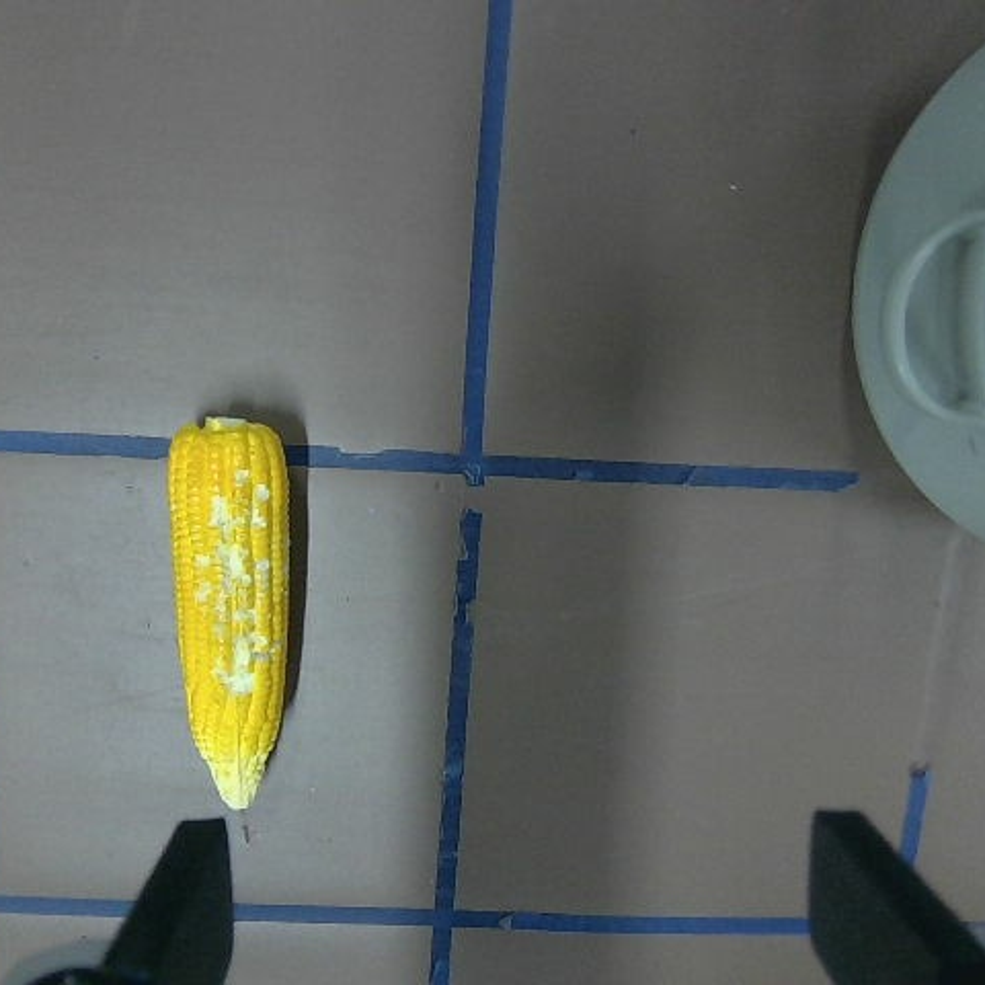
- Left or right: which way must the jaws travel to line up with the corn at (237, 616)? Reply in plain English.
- With the gripper as reference, the corn at (237, 616) sits to the left.
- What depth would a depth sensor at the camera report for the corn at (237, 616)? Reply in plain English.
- The depth at the corn at (237, 616) is 16.0 inches.
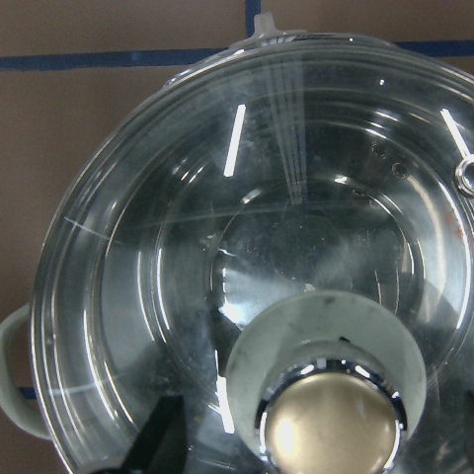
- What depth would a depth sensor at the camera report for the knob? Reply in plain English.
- The depth at the knob is 5.2 inches.
